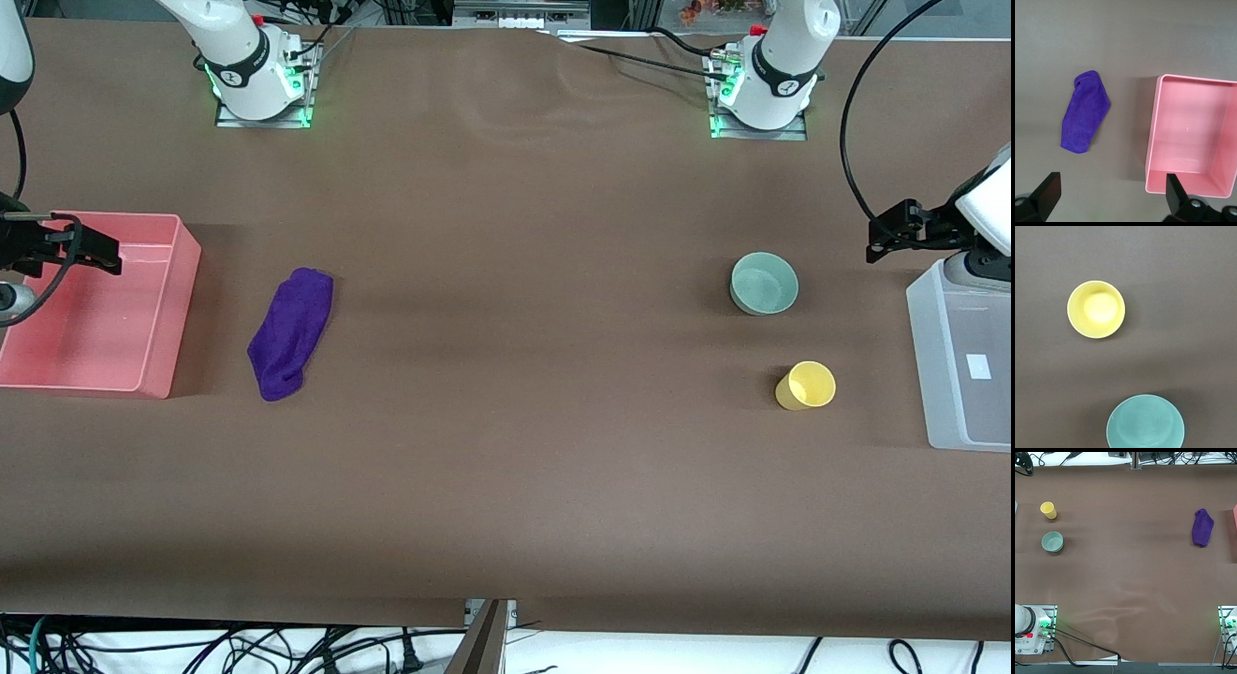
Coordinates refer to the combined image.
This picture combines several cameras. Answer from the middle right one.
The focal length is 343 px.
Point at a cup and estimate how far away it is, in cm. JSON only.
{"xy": [1095, 310], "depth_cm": 53.0}
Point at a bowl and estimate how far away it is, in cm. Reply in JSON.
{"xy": [1146, 431], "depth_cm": 56.6}
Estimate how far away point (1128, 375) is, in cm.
55.2
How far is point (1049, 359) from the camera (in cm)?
54.3
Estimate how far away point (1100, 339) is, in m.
0.542
